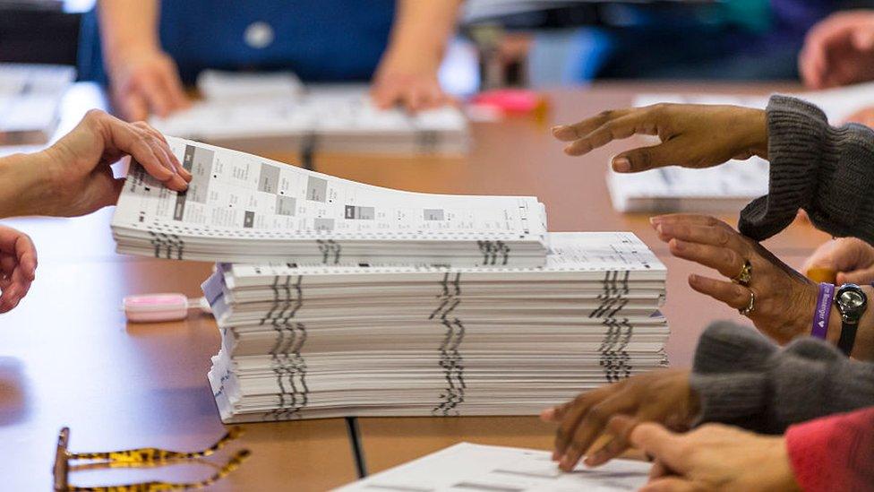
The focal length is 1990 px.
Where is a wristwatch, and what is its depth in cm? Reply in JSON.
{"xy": [850, 314], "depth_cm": 184.8}
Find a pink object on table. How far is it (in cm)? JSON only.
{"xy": [156, 307], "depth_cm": 190.9}
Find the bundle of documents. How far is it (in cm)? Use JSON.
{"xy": [436, 332], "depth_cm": 165.4}
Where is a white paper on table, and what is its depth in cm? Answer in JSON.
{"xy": [501, 472], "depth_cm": 155.9}
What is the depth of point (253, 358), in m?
1.65
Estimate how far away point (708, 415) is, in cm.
150.7
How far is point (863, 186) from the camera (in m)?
1.80
